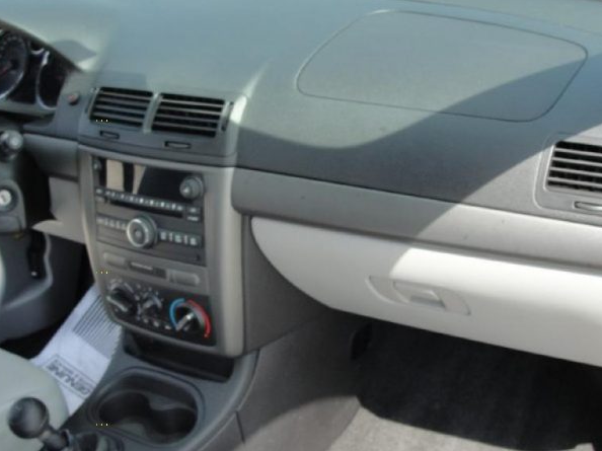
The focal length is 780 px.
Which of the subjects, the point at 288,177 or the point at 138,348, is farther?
the point at 138,348

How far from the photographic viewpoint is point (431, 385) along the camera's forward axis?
2.30 m

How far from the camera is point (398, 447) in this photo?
2.14 meters

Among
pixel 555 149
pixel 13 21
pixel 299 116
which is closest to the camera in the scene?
pixel 555 149

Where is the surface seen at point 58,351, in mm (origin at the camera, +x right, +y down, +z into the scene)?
(-713, 369, 2303)

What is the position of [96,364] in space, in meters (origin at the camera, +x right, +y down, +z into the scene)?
(-0.57, 0.39, 2.20)

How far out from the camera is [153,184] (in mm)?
1659

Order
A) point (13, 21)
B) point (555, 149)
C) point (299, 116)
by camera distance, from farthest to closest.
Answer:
point (13, 21), point (299, 116), point (555, 149)

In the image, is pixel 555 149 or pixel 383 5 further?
pixel 383 5

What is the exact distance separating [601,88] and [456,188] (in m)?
0.29

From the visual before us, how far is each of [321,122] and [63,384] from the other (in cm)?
120

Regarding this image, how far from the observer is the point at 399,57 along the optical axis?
151 cm

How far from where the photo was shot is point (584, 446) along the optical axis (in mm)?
2056

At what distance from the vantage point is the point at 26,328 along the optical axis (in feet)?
8.22

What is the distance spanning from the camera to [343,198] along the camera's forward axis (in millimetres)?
1451

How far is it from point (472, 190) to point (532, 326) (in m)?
0.31

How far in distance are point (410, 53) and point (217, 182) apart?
0.46m

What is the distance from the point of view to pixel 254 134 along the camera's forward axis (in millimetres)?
1538

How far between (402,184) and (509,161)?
0.19 metres

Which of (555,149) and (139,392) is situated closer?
(555,149)

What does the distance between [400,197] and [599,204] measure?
0.34 meters

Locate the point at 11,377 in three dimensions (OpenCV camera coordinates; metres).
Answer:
(-0.65, 0.34, 1.75)

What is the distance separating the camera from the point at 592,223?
1244 millimetres
